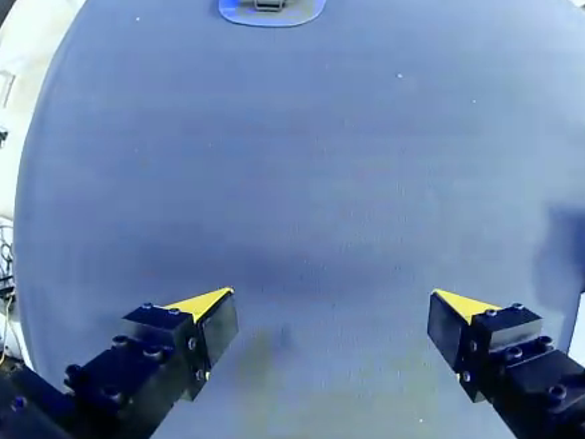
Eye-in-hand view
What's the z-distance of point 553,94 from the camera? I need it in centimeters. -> 16.6
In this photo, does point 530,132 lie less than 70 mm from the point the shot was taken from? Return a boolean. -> False
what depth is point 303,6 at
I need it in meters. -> 0.166
